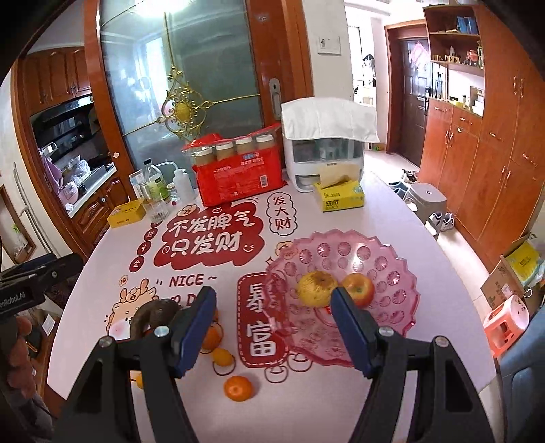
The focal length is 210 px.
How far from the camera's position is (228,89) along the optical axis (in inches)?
24.11

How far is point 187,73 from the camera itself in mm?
545

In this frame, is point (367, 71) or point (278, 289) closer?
point (278, 289)

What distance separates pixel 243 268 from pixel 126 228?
0.559 metres

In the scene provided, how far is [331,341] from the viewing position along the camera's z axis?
29.6cm

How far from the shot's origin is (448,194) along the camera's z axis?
1.435 metres

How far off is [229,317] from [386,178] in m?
2.388

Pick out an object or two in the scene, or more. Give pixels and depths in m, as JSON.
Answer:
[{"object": "red apple", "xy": [358, 289], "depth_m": 0.335}, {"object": "dark brown overripe banana", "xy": [153, 315], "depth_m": 0.343}, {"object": "pink plastic fruit bowl", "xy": [392, 252], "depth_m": 0.363}, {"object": "yellow apple", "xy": [317, 288], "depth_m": 0.339}]

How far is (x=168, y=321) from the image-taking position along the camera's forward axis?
0.347 metres

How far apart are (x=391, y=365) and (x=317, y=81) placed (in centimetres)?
80.2

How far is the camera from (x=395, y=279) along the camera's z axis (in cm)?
34.0

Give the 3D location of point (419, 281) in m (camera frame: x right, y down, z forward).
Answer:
(0.326, 0.105, 0.371)

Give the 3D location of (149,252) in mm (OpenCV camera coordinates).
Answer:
(-379, 55, 554)

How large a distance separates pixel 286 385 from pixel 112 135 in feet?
3.364

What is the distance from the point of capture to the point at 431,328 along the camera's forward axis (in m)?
0.288

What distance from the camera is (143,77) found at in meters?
0.517

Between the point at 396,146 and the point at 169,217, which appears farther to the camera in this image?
the point at 396,146

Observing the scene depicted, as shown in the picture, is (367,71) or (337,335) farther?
(367,71)
